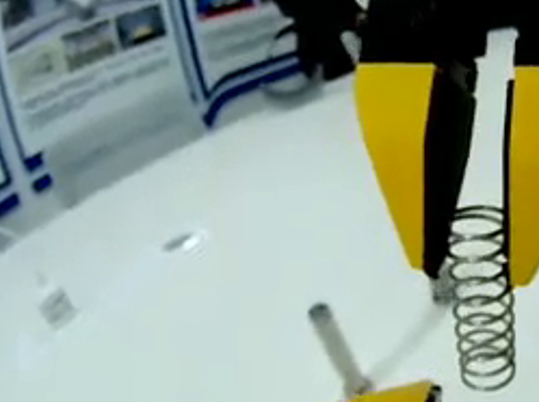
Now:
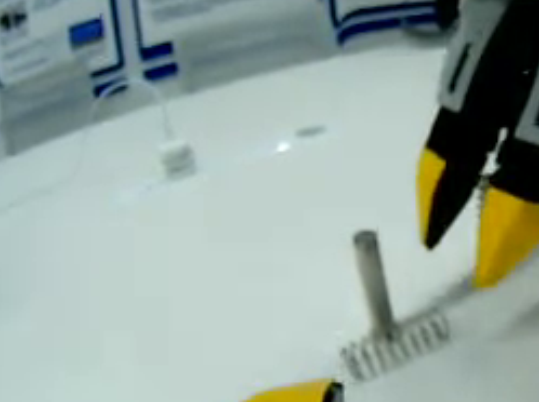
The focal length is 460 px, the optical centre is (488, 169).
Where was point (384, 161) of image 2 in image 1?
[248, 264]
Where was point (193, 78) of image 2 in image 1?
[73, 188]
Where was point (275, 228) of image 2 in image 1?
[153, 372]
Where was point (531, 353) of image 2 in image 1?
out of view
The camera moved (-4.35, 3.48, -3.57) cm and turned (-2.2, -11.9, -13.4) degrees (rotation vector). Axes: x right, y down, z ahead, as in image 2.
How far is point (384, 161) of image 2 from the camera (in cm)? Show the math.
In image 1: (248, 264)
Lens distortion: too large to triangulate
Depth by eye ≈ 43.0 cm
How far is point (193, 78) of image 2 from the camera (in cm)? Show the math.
In image 1: (73, 188)
Lens distortion: too large to triangulate
Depth by eye ≈ 89.2 cm
